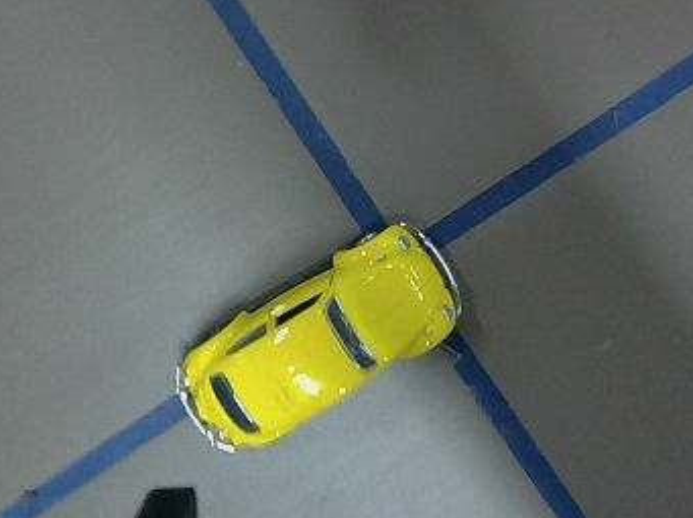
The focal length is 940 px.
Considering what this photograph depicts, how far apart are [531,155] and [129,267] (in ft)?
0.482

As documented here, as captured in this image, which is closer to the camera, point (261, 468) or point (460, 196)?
point (460, 196)

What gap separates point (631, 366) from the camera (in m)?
0.339

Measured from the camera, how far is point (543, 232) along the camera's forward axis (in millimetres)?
329

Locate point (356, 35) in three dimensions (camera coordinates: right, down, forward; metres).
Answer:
(0.003, -0.076, 0.316)

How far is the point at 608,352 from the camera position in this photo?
0.338 metres

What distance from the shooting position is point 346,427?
0.348 m

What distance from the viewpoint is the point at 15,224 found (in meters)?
0.336

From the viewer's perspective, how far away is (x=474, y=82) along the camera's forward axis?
31.8 cm

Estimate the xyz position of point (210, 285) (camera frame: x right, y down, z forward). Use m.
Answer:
(-0.048, 0.009, 0.338)

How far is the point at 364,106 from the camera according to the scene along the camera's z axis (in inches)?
12.66

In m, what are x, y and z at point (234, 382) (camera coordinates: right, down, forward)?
(-0.038, 0.041, 0.324)

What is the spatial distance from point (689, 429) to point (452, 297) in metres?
0.102

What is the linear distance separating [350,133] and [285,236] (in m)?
0.043

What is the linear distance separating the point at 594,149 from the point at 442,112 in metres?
0.055

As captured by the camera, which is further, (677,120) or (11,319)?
(11,319)

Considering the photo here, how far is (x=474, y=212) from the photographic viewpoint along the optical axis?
0.328 m

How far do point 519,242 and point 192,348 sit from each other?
123mm

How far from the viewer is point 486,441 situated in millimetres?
347

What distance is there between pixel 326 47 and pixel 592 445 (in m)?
0.172

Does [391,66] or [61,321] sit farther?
[61,321]
